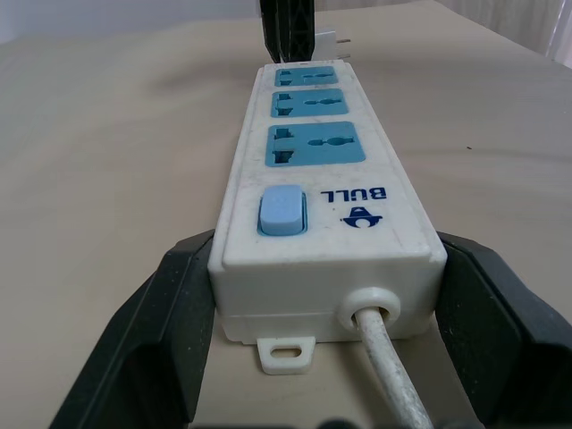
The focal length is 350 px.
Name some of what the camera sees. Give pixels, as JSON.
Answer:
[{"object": "thin white cord", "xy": [386, 376]}]

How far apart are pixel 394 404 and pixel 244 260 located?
0.044 meters

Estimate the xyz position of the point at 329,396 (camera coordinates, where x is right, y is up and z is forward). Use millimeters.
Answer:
(11, -46, 89)

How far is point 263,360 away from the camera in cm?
9.5

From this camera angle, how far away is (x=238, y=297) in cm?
8.6

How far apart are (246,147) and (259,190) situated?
3.1 centimetres

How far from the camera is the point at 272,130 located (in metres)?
0.136

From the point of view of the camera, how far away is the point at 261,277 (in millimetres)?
82

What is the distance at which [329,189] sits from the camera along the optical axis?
0.100m

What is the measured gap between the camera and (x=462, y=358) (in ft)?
0.248

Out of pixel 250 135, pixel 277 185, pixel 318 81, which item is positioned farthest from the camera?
pixel 318 81

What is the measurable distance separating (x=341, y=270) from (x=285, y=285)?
0.045 ft

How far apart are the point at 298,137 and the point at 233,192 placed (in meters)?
0.039

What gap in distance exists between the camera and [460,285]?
0.252ft

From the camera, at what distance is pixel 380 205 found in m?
0.093

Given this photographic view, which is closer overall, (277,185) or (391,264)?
(391,264)

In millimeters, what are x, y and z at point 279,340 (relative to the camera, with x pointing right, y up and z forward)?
(-2, -35, 97)

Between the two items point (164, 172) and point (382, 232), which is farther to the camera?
point (164, 172)
